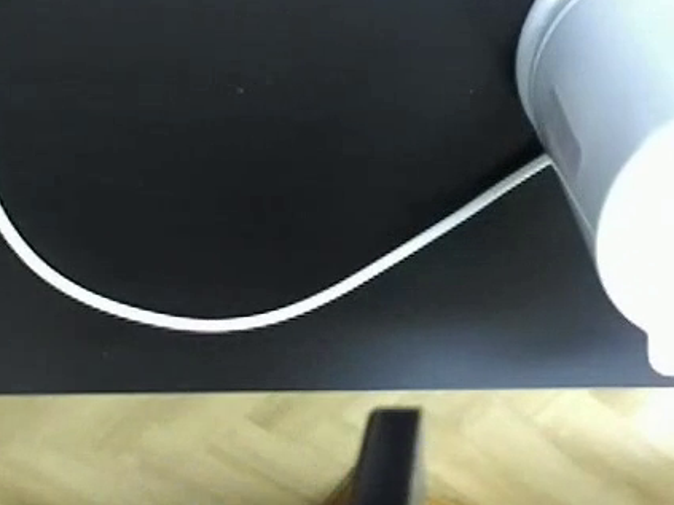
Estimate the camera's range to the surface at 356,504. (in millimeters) I'd say 131 mm.
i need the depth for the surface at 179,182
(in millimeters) Close to 656 mm.
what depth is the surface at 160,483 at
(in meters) Estimated at 1.827 m.
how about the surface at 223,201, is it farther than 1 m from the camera no
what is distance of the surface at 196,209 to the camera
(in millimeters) It's about 667 mm away.
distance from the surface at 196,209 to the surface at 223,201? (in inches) That's roughly 0.6 in.
